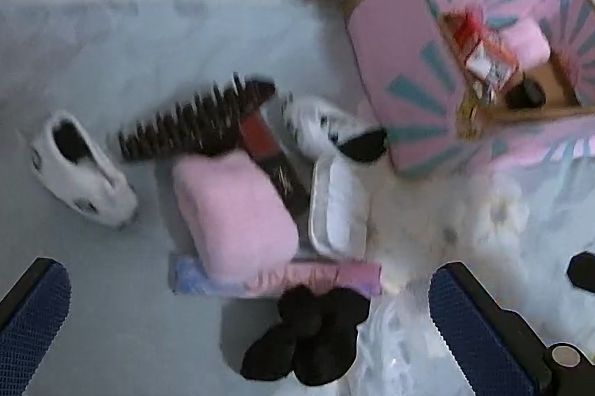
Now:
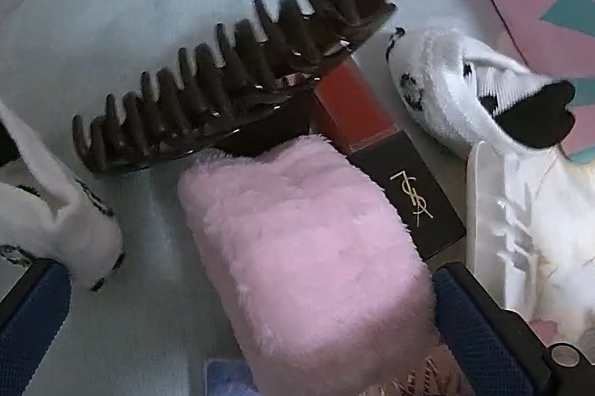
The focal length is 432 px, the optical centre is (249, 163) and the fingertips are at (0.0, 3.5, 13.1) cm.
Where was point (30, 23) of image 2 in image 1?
[79, 74]
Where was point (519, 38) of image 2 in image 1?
[374, 99]
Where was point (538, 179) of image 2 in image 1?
[373, 184]
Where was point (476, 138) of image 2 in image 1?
[322, 155]
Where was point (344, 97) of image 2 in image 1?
[253, 131]
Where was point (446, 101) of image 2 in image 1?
[308, 136]
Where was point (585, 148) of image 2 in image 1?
[407, 167]
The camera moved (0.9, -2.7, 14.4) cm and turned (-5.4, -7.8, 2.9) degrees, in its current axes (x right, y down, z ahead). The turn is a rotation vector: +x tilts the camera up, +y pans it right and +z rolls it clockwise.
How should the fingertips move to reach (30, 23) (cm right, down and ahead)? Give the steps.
Match in image 1: (79, 74)
Lens distortion: too large to triangulate
Depth ≈ 17.0 cm
Right of the camera ≈ -9.9 cm
Down from the camera ≈ -6.3 cm
Offset = (right, down, depth) − fingertips = (-9.9, -6.3, 17.0) − (0.0, 3.5, 13.1) = (-9.9, -9.8, 3.9) cm
Would the fingertips close on that exact spot? no
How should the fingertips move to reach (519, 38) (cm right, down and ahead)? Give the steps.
Match in image 1: (374, 99)
Lens distortion: too large to triangulate
Depth ≈ 17.7 cm
Right of the camera ≈ 13.4 cm
Down from the camera ≈ -6.2 cm
Offset = (right, down, depth) − fingertips = (13.4, -6.2, 17.7) − (0.0, 3.5, 13.1) = (13.4, -9.7, 4.6) cm
Would the fingertips close on that exact spot? no
